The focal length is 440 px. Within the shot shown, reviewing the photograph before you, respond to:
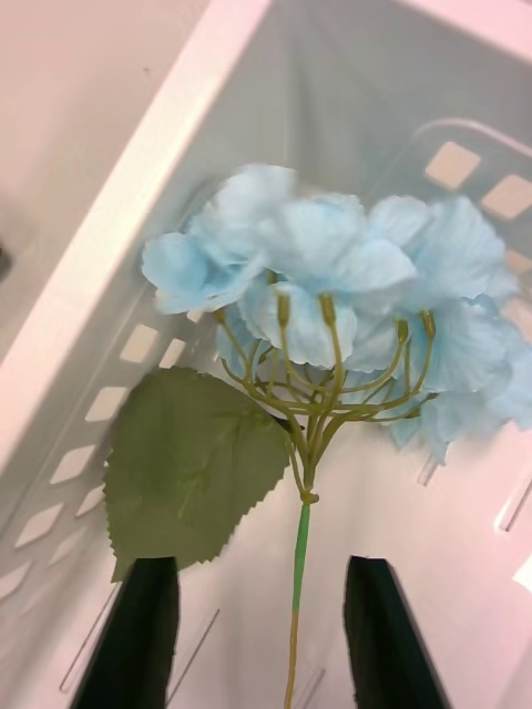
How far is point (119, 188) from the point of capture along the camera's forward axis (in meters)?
0.123

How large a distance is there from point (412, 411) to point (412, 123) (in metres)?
0.120

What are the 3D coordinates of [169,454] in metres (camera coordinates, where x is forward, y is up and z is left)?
(0.177, -0.041, 0.039)

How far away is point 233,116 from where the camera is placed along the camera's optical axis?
0.138 m

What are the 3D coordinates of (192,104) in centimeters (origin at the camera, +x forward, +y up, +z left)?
(12.3, 7.2, 2.0)

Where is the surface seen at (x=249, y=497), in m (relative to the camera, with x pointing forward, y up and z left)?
(0.201, -0.066, 0.006)

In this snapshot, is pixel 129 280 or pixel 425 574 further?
pixel 425 574

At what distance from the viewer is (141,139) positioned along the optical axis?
0.123 m

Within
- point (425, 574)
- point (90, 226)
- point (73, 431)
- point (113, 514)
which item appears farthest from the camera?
point (425, 574)

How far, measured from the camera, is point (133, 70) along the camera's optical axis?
0.240m

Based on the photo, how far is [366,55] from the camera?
0.137 metres

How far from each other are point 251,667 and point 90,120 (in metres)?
0.300

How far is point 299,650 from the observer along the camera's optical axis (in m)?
0.214

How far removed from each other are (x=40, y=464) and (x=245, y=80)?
0.137 m

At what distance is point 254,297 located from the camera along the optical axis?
0.143 m

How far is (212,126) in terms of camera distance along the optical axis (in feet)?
0.427

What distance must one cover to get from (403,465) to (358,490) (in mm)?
26

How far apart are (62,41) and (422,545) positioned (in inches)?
13.10

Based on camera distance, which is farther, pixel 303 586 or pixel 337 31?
pixel 303 586

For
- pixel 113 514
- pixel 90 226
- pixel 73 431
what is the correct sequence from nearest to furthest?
1. pixel 90 226
2. pixel 73 431
3. pixel 113 514

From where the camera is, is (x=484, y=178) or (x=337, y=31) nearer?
(x=337, y=31)

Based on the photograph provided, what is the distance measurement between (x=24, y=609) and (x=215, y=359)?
5.54 inches

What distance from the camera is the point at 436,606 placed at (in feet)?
0.703
